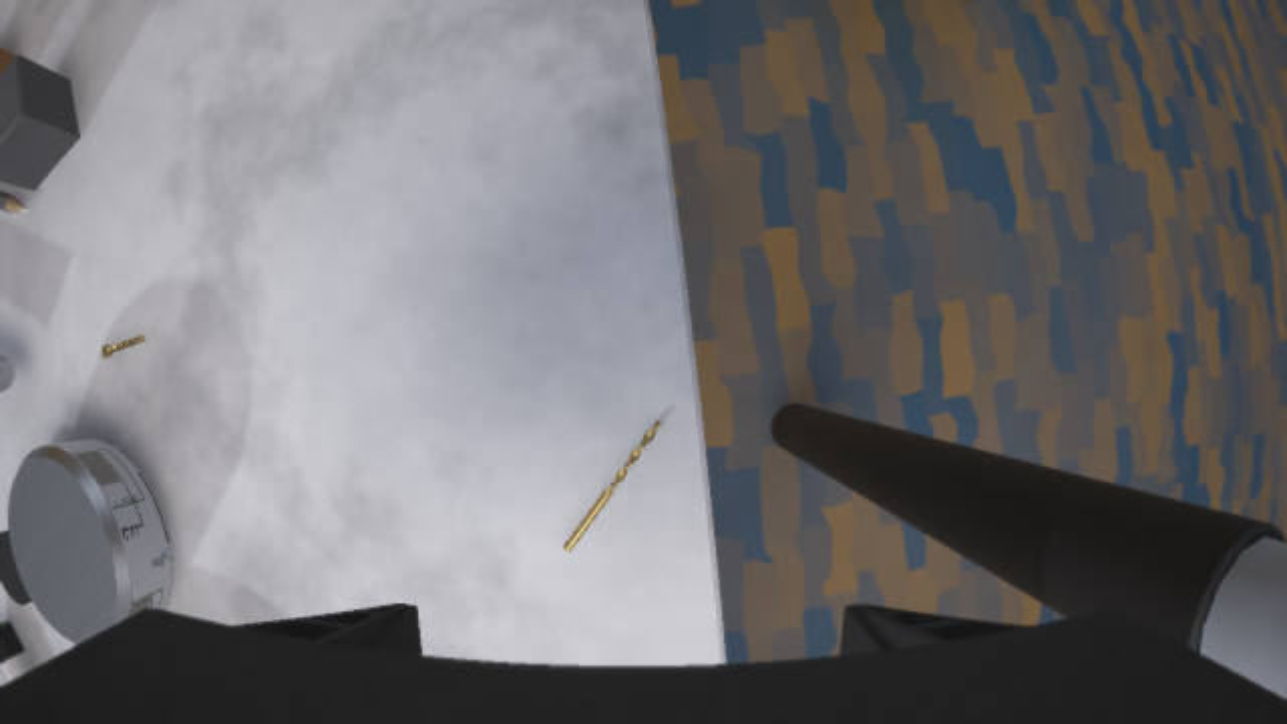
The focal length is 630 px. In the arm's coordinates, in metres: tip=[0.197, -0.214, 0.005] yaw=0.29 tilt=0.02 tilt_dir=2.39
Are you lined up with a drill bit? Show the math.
Drill bit: at (610, 489)
Where the gripper would land: (633, 532)
Gap right in the image ≈ -0.008 m
Gap up in the image ≈ 0.015 m
Image right, in the arm's axes = (cos(yaw), sin(yaw)) = (cos(0.29), sin(0.29)) = (0.958, 0.286)
Image up, in the arm's axes = (-sin(yaw), cos(yaw)) = (-0.286, 0.958)
Move = gap right × image right + gap up × image up = -0.008 × (0.958, 0.286) + 0.015 × (-0.286, 0.958) = (-0.012, 0.012) m
Goal = tip + move = (0.197, -0.214) + (-0.012, 0.012) = (0.185, -0.202) m
Length of the move = √((-0.012)² + 0.012²) = 0.017 m
Lined up (within 0.02 m)? 0.017 < 0.02, so yes
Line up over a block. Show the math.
Block: at (35, 121)
Where the gripper would land: (633, 532)
Gap right in the image ≈ -0.258 m
Gap up in the image ≈ 0.159 m
Image right, in the arm's axes = (cos(yaw), sin(yaw)) = (cos(0.29), sin(0.29)) = (0.958, 0.286)
Image up, in the arm's axes = (-sin(yaw), cos(yaw)) = (-0.286, 0.958)
Move = gap right × image right + gap up × image up = -0.258 × (0.958, 0.286) + 0.159 × (-0.286, 0.958) = (-0.293, 0.079) m
Goal = tip + move = (0.197, -0.214) + (-0.293, 0.079) = (-0.096, -0.135) m
Length of the move = √((-0.293)² + 0.079²) = 0.303 m
Lined up before moving (within 0.02 m)? 0.303 ≥ 0.02, so no
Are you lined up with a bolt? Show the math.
Bolt: at (109, 350)
Where the gripper would land: (633, 532)
Gap right in the image ≈ -0.216 m
Gap up in the image ≈ 0.060 m
Image right, in the arm's axes = (cos(yaw), sin(yaw)) = (cos(0.29), sin(0.29)) = (0.958, 0.286)
Image up, in the arm's axes = (-sin(yaw), cos(yaw)) = (-0.286, 0.958)
Move = gap right × image right + gap up × image up = -0.216 × (0.958, 0.286) + 0.060 × (-0.286, 0.958) = (-0.224, -0.004) m
Goal = tip + move = (0.197, -0.214) + (-0.224, -0.004) = (-0.027, -0.218) m
Length of the move = √((-0.224)² + (-0.004)²) = 0.224 m
Lined up (within 0.02 m)? 0.224 ≥ 0.02, so no
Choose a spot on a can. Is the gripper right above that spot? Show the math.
Can: at (87, 537)
Where the gripper would land: (633, 532)
Gap right in the image ≈ -0.203 m
Gap up in the image ≈ -0.009 m
Image right, in the arm's axes = (cos(yaw), sin(yaw)) = (cos(0.29), sin(0.29)) = (0.958, 0.286)
Image up, in the arm's axes = (-sin(yaw), cos(yaw)) = (-0.286, 0.958)
Move = gap right × image right + gap up × image up = -0.203 × (0.958, 0.286) + (-0.009) × (-0.286, 0.958) = (-0.192, -0.067) m
Goal = tip + move = (0.197, -0.214) + (-0.192, -0.067) = (0.005, -0.281) m
Length of the move = √((-0.192)² + (-0.067)²) = 0.203 m
Lined up (within 0.02 m)? 0.203 ≥ 0.02, so no
